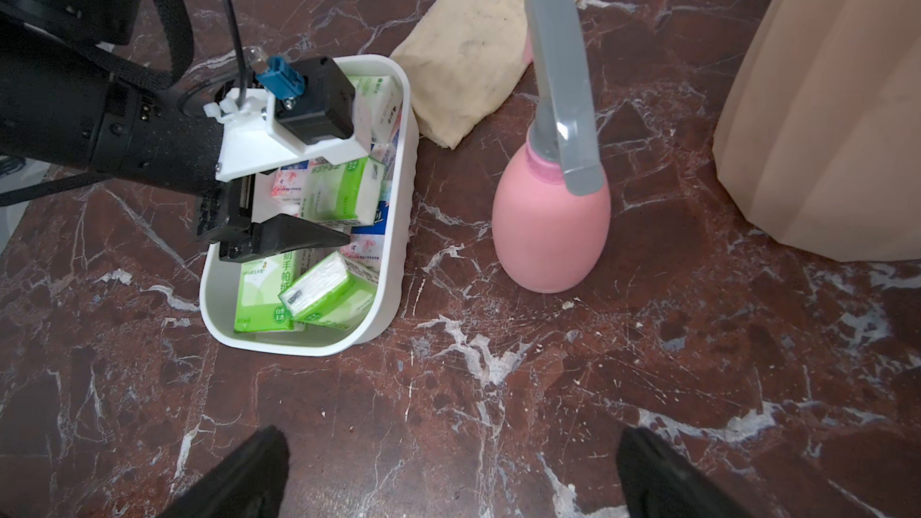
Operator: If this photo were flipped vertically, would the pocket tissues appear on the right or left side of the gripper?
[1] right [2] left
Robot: 2
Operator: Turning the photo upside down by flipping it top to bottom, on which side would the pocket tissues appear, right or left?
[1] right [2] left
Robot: 2
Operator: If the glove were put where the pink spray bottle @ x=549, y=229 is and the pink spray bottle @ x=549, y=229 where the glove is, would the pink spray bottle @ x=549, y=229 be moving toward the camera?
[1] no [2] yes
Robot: 1
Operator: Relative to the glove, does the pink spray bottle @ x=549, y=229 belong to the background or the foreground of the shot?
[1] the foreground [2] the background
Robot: 1
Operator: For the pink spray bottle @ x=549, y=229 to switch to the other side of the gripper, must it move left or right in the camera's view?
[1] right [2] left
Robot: 2
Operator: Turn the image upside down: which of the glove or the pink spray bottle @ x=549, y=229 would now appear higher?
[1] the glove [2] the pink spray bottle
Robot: 2
